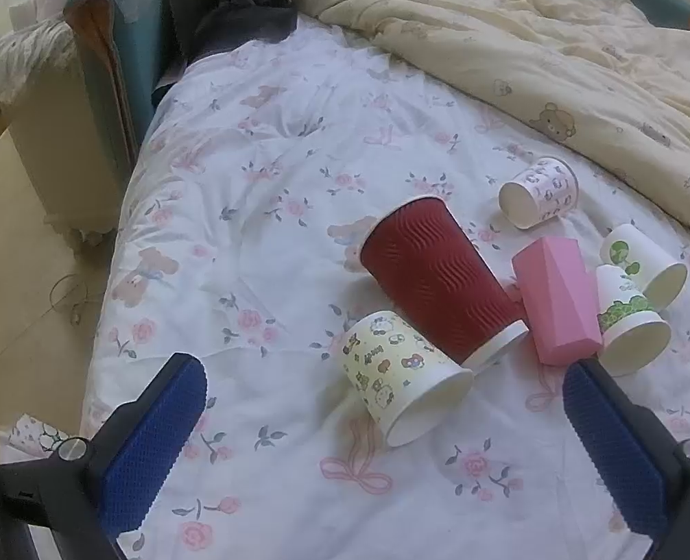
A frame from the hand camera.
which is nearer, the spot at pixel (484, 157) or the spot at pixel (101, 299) The spot at pixel (484, 157).
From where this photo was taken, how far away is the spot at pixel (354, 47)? 70.0 cm.
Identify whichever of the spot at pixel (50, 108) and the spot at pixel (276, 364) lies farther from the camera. The spot at pixel (50, 108).
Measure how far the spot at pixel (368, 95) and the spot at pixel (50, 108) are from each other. 58.7 cm.
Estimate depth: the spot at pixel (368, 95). 56.7 cm.
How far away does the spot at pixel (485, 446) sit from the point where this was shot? 27.8 cm.
